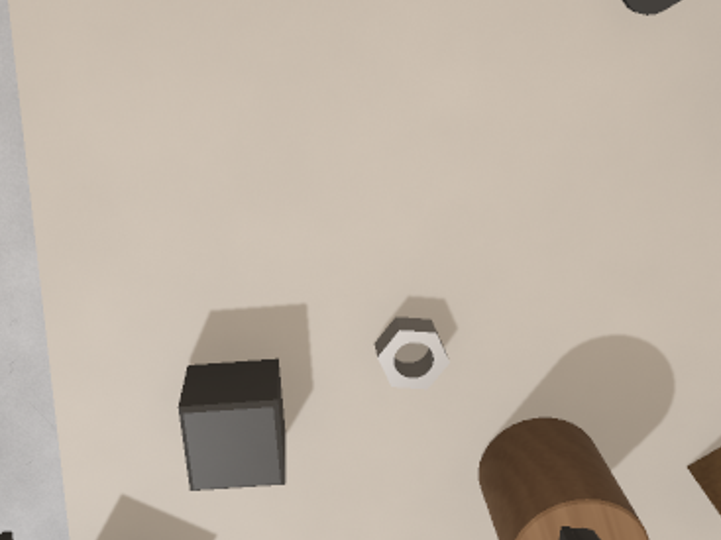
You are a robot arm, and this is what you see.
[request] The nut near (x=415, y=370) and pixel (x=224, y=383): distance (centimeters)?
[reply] 5.9
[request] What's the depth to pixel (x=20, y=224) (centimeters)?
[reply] 25.9
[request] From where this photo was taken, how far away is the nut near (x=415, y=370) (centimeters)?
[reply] 27.8
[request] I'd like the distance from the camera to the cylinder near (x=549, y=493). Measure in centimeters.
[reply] 25.8
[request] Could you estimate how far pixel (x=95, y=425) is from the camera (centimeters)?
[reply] 28.3
